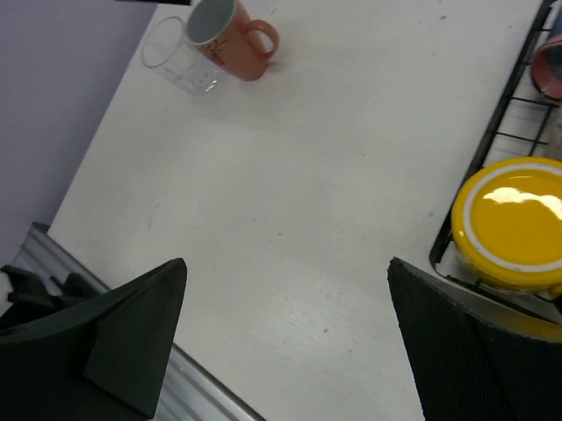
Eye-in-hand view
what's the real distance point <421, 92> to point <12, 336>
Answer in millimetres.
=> 407 mm.
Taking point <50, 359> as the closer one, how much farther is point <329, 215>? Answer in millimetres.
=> 330 mm.
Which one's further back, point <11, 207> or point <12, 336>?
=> Point <11, 207>.
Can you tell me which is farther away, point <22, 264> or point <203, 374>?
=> Point <22, 264>.
